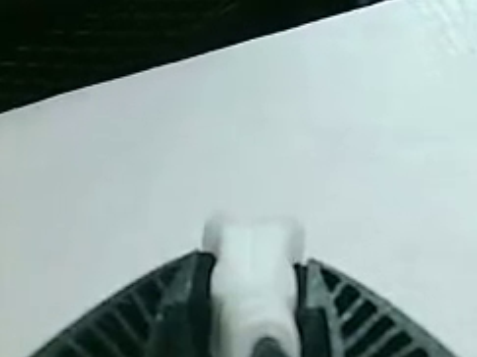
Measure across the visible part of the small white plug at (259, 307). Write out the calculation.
True span: about 1.2 cm
Edge pixels: (212, 307), (295, 307)
Apparent span = 295 - 212 = 83 px
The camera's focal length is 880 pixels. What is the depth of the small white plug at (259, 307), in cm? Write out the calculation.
Depth = focal length * true span / apparent span = 880 * 1.2 / 83 = 12.7 cm
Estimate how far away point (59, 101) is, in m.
0.471
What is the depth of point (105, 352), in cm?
10.8
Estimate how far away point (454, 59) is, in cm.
40.9
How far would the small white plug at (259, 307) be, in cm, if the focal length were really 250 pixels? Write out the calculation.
Depth = focal length * true span / apparent span = 250 * 1.2 / 83 = 3.6 cm
